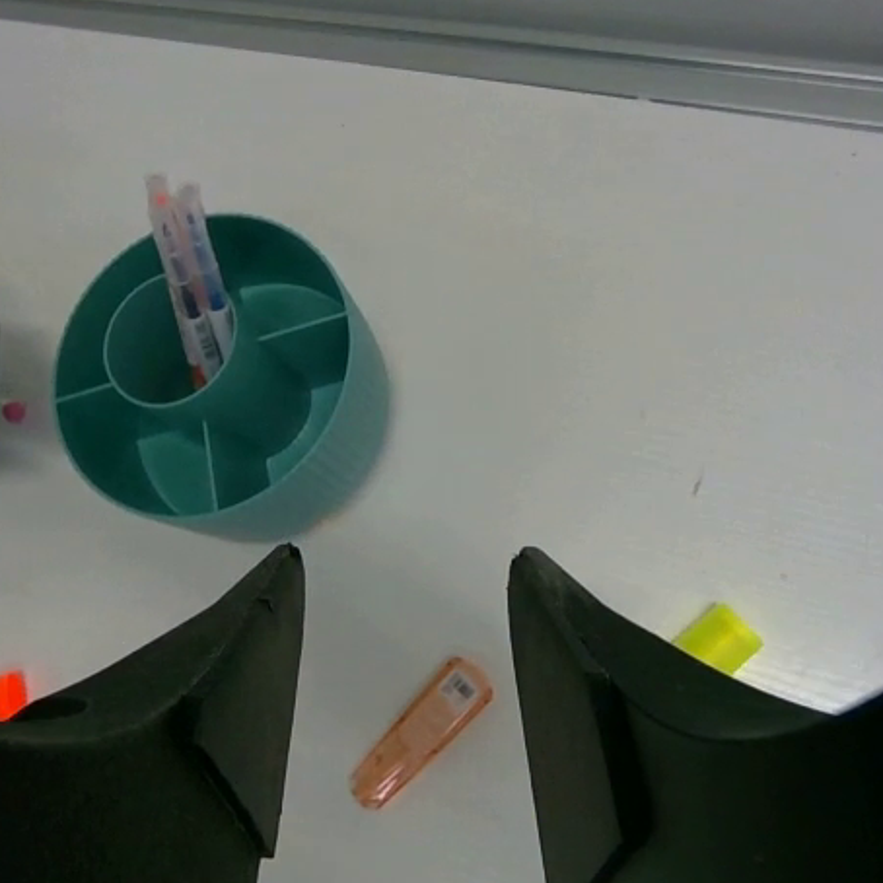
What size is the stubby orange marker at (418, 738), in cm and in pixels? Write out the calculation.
Real span ≈ 8.6 cm
Opposite edges: (362, 806), (478, 667)
Span in pixels = sqrt((478 - 362)^2 + (806 - 667)^2) = 181 px
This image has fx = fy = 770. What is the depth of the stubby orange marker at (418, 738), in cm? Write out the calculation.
Distance = focal length * real span / span in pixels = 770 * 8.6 / 181 = 36.6 cm
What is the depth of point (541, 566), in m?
0.130
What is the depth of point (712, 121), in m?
0.428
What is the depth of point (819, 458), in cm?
37.1
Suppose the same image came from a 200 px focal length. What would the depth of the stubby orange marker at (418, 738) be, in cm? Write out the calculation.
Distance = focal length * real span / span in pixels = 200 * 8.6 / 181 = 9.5 cm
